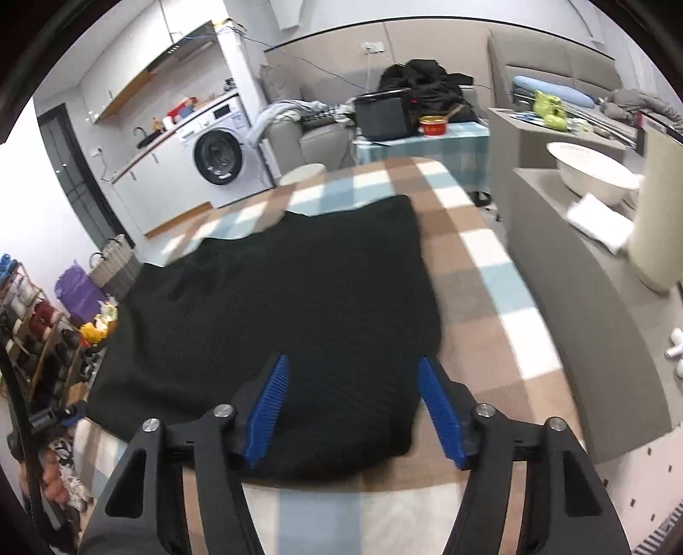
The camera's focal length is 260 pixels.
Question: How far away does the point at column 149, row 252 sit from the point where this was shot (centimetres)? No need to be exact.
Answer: around 247 cm

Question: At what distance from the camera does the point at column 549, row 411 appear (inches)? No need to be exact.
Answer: around 6 in

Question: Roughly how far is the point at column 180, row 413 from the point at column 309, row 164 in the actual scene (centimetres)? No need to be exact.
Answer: around 197 cm

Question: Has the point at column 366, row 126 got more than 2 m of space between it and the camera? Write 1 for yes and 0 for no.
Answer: 0

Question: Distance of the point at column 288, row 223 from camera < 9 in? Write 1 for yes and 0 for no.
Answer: 0

